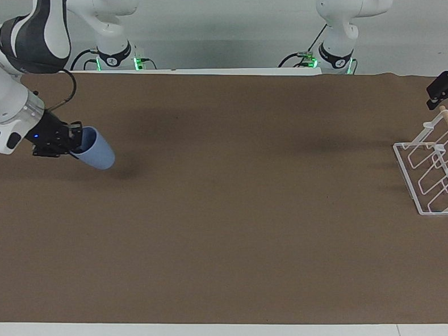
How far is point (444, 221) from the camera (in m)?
0.933
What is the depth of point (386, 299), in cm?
81.3
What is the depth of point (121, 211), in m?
0.935
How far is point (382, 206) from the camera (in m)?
0.949
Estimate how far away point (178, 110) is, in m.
1.143
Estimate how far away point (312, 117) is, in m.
1.136
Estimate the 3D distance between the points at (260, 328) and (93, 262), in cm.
42.5
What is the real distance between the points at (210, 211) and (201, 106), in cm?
37.7
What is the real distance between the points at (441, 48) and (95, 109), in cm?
191.5
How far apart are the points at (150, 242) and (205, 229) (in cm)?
14.5
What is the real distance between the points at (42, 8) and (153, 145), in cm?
52.3
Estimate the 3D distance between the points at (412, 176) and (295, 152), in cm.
33.8
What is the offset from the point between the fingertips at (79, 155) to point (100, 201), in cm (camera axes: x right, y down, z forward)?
2.1, 13.0, 8.8
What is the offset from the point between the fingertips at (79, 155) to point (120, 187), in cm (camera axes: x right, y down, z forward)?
6.9, 9.3, 11.4
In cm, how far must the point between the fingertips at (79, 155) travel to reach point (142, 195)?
20.3
